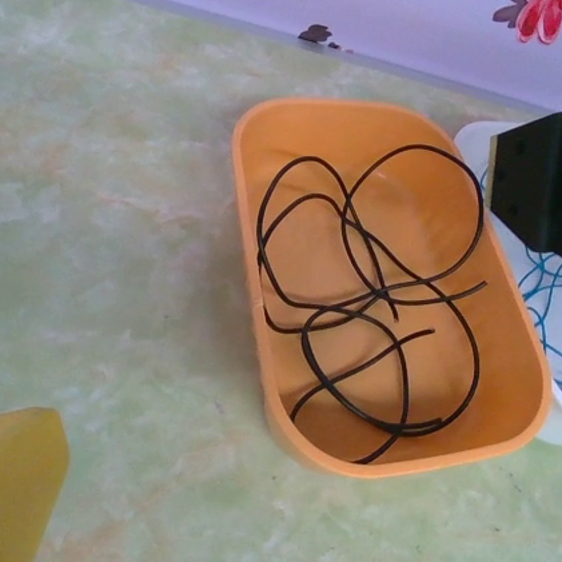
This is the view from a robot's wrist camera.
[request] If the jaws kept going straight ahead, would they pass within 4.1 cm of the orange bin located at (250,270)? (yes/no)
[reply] no
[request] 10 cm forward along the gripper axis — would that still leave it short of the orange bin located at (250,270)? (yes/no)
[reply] yes
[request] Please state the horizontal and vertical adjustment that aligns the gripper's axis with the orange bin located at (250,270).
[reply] left: 4.1 cm, down: 7.7 cm
